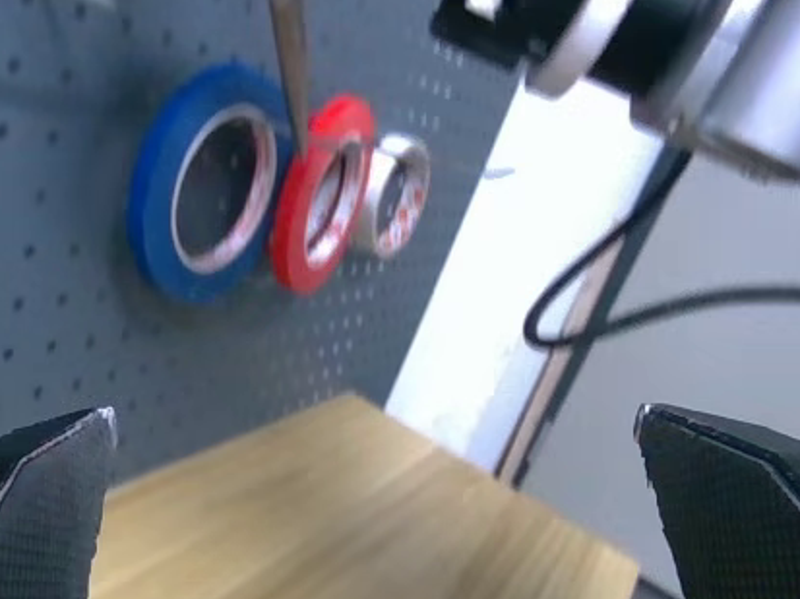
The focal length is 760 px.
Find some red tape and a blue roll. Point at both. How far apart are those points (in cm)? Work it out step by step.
Red tape: at (305, 256), depth ≈ 45.1 cm
Blue roll: at (227, 92), depth ≈ 33.6 cm
Gap in the image plane ≈ 6.6 cm
Depth gap = 45.1 − 33.6 = 11.5 cm
Total distance = √(gap in the image plane² + depth gap²) = √(6.6² + 11.5²) = 13.3 cm
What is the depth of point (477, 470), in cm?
67.0
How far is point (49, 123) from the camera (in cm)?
28.2
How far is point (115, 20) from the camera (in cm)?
28.5
